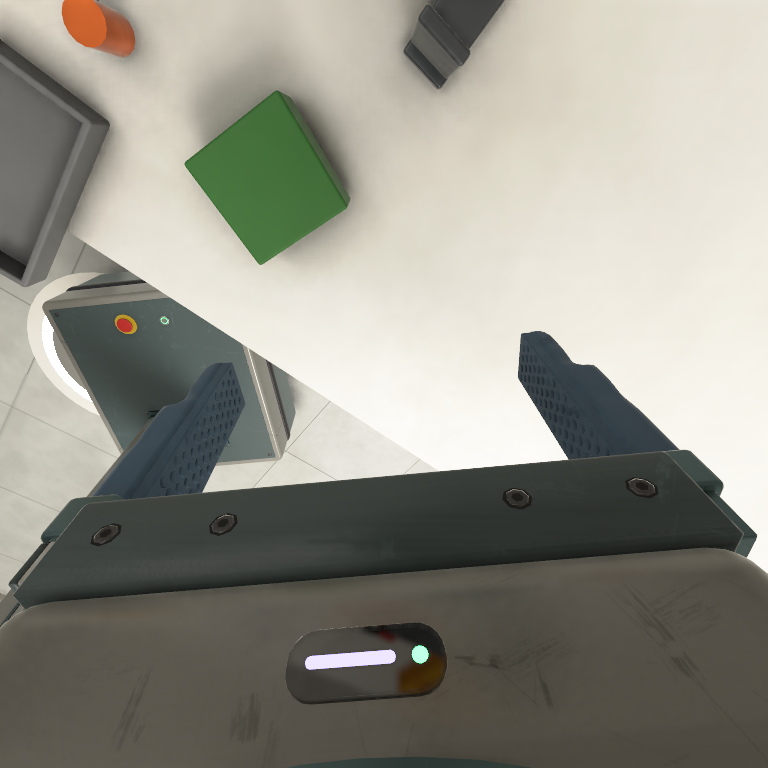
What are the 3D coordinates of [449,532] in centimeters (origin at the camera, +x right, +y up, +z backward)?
(1.0, -2.3, -6.5)

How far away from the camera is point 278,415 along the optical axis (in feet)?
3.784

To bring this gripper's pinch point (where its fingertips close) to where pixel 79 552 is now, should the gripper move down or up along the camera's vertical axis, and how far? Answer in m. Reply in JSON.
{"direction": "down", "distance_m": 0.034}

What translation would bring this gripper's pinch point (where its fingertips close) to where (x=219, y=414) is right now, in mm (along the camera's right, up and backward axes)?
(-54, -16, 21)

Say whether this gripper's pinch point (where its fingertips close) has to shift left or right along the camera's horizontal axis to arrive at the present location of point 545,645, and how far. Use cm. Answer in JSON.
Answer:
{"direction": "right", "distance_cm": 2.2}

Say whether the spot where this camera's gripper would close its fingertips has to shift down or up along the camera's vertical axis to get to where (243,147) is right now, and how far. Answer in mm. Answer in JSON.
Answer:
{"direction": "up", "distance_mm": 130}

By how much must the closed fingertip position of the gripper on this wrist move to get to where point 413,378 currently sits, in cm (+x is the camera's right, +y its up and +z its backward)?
(2.8, -0.1, -19.9)

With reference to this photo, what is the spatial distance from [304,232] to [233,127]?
6.6cm

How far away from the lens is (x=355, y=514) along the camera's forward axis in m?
0.070

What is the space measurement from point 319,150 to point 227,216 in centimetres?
7.1

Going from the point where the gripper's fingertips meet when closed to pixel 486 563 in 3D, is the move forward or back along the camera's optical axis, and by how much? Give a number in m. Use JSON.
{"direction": "back", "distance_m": 0.102}

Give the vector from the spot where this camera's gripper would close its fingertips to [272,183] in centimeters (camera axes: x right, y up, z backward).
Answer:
(-6.4, 11.4, -8.3)

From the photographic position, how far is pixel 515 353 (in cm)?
35.2

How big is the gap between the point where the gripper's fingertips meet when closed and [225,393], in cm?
5.8

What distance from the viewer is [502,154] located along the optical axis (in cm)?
27.6

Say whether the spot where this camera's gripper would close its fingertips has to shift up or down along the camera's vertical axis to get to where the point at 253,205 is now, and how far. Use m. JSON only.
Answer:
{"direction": "up", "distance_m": 0.104}

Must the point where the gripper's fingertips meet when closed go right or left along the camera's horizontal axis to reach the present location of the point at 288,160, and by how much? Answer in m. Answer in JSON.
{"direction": "left", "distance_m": 0.053}

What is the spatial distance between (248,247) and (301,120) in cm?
8.2

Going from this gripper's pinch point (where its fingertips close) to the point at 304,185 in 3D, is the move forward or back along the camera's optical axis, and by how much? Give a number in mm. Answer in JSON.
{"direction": "forward", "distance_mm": 84}

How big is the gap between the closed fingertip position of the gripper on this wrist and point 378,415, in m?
0.221
